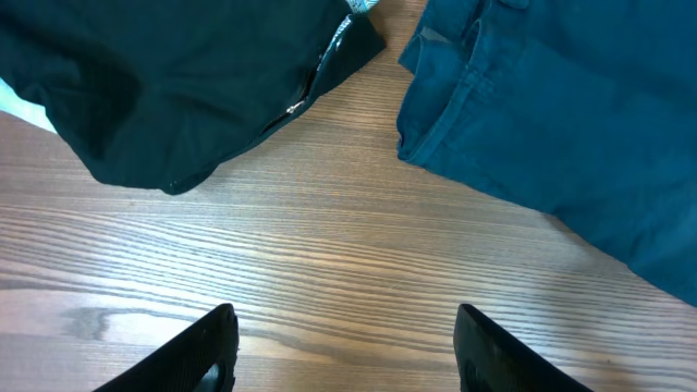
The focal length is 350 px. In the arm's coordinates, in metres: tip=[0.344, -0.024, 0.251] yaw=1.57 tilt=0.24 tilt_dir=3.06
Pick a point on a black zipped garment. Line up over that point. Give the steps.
Black zipped garment: at (163, 88)
Where the gripper would land: (342, 172)
Gap right in the image ~ -0.136 m
Gap up in the image ~ 0.075 m
Image right, in the arm's axes = (cos(yaw), sin(yaw)) = (cos(1.57), sin(1.57)) = (0.001, 1.000)
Image up, in the arm's axes = (-sin(yaw), cos(yaw)) = (-1.000, 0.001)
Move = gap right * image right + gap up * image up = -0.136 * (0.001, 1.000) + 0.075 * (-1.000, 0.001) = (-0.075, -0.136) m
Target = tip + move = (0.344, -0.024) + (-0.075, -0.136) = (0.269, -0.160) m
Distance to move = sqrt((-0.075)**2 + (-0.136)**2) = 0.155 m
Already lined up (within 0.02 m)? 0.155 >= 0.02, so no
